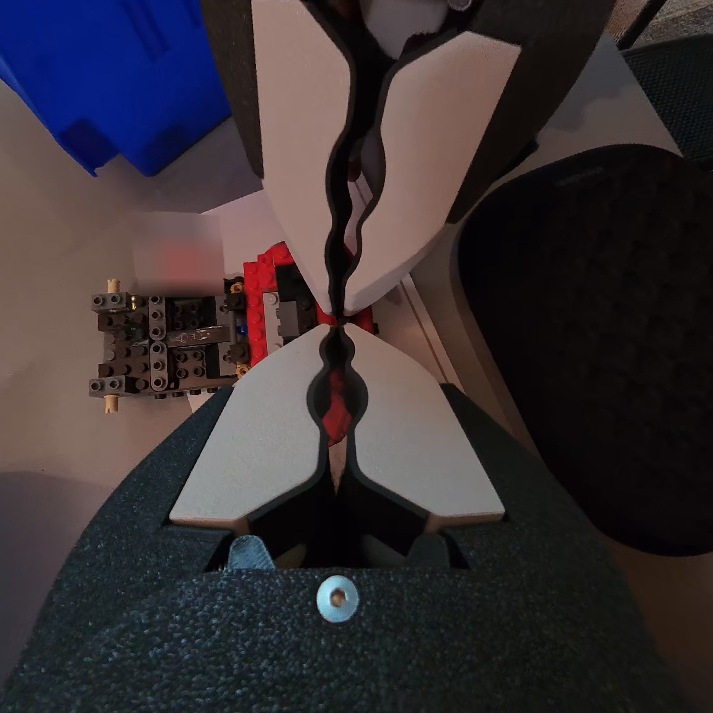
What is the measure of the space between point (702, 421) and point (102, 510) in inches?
8.33

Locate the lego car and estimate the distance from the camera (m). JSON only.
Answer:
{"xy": [173, 342], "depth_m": 0.165}

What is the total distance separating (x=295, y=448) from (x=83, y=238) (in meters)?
0.194

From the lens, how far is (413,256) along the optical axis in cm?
11.3

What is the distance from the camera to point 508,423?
0.173m

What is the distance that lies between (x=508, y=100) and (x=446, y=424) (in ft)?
0.252

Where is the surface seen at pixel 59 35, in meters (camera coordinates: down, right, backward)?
(-0.110, -0.102, -0.115)

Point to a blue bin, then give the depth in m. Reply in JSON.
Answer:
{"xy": [77, 46], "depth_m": 0.121}

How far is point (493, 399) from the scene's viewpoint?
0.175 meters

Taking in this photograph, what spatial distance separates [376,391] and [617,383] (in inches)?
4.87

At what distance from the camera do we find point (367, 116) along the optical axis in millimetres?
104

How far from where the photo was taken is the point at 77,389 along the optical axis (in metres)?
0.173

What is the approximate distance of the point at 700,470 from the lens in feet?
0.499

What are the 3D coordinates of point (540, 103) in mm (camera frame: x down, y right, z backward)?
(-58, 42, -83)

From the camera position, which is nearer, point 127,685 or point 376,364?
point 127,685

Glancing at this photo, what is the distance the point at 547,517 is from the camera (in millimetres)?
66

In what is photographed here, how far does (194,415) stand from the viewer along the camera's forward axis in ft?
0.280

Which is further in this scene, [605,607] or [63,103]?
[63,103]

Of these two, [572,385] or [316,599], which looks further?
[572,385]

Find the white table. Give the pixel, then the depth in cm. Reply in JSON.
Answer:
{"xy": [9, 296], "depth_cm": 18.0}
